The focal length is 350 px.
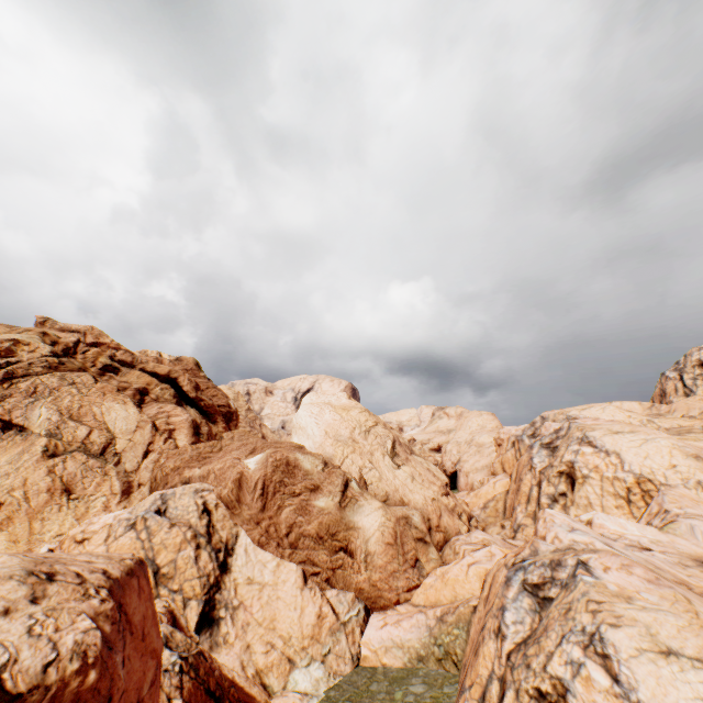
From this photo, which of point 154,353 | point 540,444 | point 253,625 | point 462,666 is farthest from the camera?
point 154,353

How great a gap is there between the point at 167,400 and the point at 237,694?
32188 mm

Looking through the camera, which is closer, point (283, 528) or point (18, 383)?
point (283, 528)

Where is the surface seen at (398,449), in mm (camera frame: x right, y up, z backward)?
(5072, -10681, -38188)

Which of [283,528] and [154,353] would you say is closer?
[283,528]

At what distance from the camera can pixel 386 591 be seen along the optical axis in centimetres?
2639

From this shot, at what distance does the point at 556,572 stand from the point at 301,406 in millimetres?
33430

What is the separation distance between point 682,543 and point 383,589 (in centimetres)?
1913

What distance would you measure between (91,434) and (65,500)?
6.08m

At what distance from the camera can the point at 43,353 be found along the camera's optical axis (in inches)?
1346

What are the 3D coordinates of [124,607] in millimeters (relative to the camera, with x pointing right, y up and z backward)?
(-4711, -5327, -7301)

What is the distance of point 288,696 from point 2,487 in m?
24.5

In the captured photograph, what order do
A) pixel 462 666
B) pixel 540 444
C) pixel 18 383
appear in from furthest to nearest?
pixel 540 444, pixel 18 383, pixel 462 666

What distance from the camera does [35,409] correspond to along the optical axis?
3042cm

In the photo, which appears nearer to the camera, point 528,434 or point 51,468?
point 51,468

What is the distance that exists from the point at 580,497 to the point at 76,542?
130ft

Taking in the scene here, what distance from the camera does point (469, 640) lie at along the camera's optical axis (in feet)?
64.3

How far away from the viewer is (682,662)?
10086mm

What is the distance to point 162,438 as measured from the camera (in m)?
36.1

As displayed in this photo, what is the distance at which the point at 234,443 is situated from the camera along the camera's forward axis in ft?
115

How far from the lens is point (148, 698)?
750 cm

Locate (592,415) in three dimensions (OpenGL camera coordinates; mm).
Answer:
(32668, -8706, -47625)

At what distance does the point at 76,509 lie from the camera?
27125 millimetres
